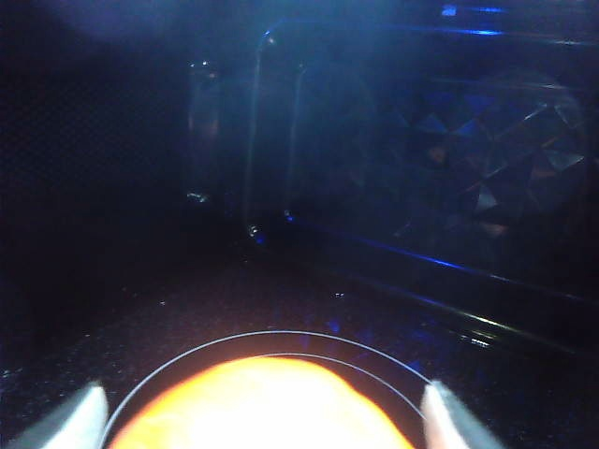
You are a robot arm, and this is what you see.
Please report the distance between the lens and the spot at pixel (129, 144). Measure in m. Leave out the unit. 0.268
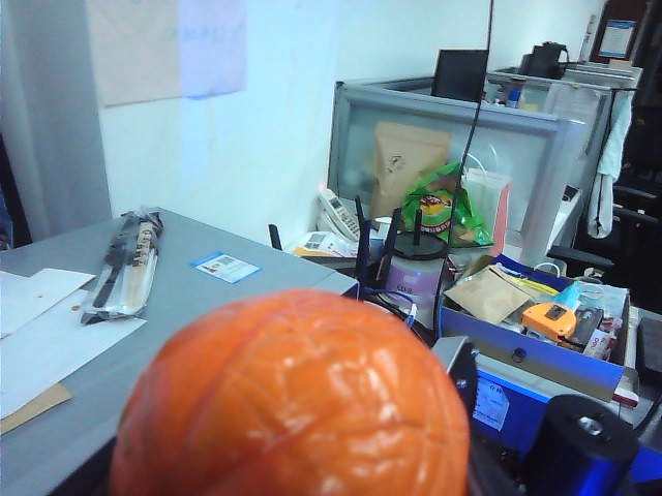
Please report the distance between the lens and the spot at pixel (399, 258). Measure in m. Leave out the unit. 0.972
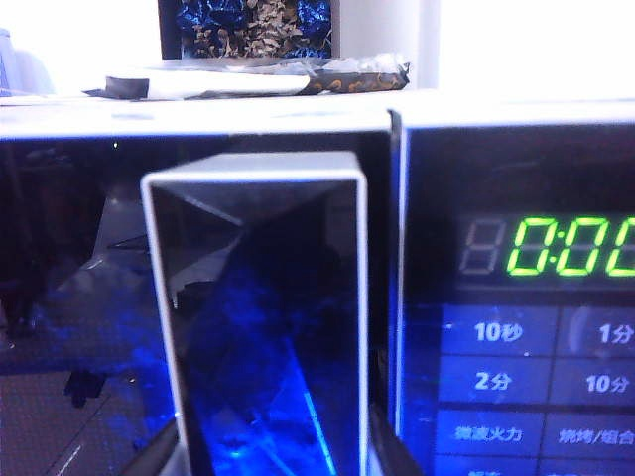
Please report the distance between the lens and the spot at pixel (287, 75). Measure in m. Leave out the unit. 0.260
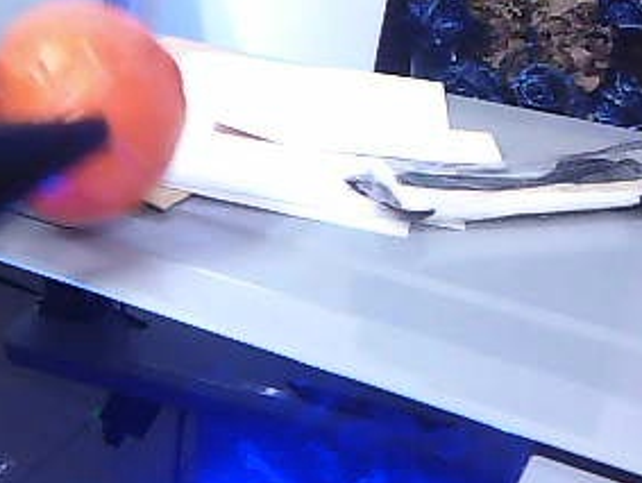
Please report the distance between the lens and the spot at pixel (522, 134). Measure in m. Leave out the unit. 0.544
